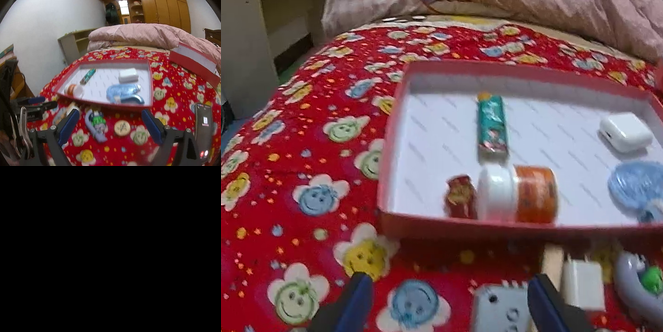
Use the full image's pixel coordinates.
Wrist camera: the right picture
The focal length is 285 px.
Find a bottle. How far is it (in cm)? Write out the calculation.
Pixel: (519, 194)
Opposite edges: (515, 221), (520, 166)
Apparent size = √((520 - 515)² + (221 - 166)²) = 55 px
Real size ≈ 3.2 cm
Depth = focal length · real size / apparent size = 285 · 3.2 / 55 = 16.6 cm
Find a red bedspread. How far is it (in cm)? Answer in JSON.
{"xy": [284, 211], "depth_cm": 18.0}
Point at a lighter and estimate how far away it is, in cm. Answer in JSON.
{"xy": [492, 124], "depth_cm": 22.4}
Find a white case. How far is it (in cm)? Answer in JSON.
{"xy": [626, 131], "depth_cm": 22.1}
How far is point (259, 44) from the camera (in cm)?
86.9
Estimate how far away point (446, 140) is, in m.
0.23
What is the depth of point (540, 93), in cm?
26.8
